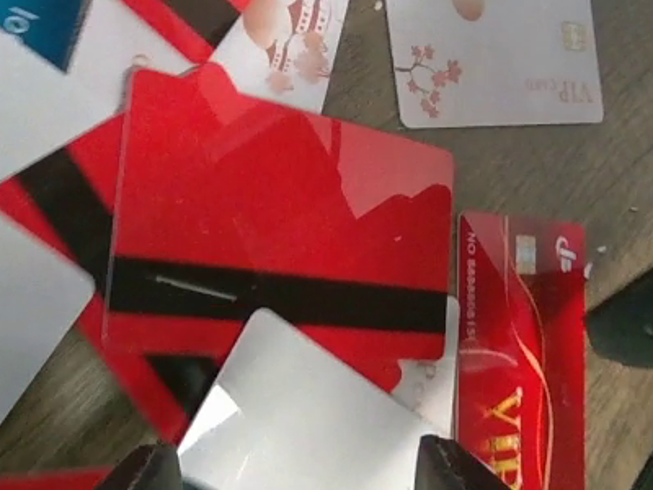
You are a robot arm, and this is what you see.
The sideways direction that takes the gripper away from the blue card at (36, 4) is right.
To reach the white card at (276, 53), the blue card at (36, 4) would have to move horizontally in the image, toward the right.
